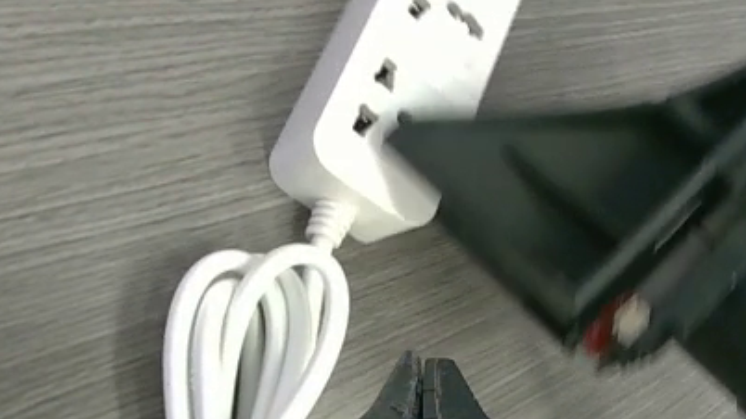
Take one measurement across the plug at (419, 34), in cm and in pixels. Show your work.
Actual size: about 5.4 cm
Edges: (349, 1), (492, 69)
Apparent size = sqrt((492 - 349)^2 + (69 - 1)^2) = 158 px
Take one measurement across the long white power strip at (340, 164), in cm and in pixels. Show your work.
Actual size: about 5.4 cm
Edges: (282, 133), (432, 215)
Apparent size = sqrt((432 - 282)^2 + (215 - 133)^2) = 171 px
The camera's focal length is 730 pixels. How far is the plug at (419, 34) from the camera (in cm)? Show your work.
Distance = focal length * actual size / apparent size = 730 * 5.4 / 158 = 24.9 cm
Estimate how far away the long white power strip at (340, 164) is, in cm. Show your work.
Distance = focal length * actual size / apparent size = 730 * 5.4 / 171 = 23.1 cm
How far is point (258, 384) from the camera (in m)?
0.210
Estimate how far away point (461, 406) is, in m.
0.113
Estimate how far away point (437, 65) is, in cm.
24.6
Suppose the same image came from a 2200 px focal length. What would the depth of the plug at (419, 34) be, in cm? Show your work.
Distance = focal length * actual size / apparent size = 2200 * 5.4 / 158 = 75.2 cm
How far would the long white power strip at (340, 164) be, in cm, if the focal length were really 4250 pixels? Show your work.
Distance = focal length * actual size / apparent size = 4250 * 5.4 / 171 = 134.2 cm
